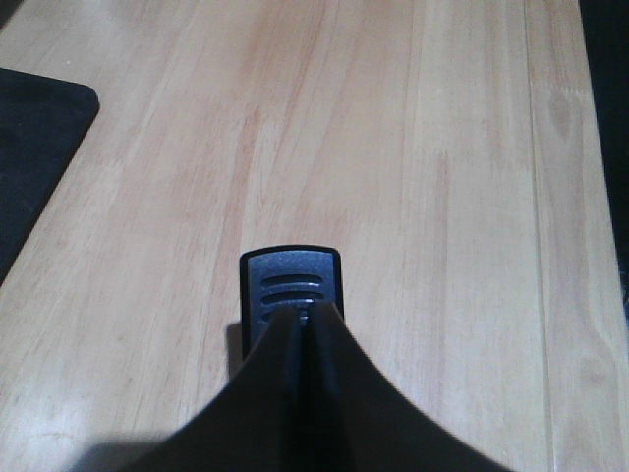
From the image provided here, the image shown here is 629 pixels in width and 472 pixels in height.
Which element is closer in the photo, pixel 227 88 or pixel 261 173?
pixel 261 173

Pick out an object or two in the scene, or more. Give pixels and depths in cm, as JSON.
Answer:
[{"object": "stapler", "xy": [290, 280], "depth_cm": 14.6}]

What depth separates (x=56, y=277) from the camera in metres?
0.25

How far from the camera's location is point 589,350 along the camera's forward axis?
0.23m

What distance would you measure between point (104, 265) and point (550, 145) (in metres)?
0.27

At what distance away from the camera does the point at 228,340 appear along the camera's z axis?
9.37 inches

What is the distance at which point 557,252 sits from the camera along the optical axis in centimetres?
25.9

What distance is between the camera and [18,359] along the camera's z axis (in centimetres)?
23.3

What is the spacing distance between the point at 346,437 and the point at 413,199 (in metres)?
0.22

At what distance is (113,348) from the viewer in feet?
0.77

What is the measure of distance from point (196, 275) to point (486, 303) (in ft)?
0.49

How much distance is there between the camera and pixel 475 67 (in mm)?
341

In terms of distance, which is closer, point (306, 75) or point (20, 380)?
point (20, 380)

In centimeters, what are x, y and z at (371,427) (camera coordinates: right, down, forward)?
(1.0, 2.9, 6.7)

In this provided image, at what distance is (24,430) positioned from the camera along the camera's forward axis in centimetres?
21.8

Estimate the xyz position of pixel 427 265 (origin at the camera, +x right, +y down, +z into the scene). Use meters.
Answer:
(0.066, 0.026, 0.255)

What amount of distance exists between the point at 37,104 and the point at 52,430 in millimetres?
194
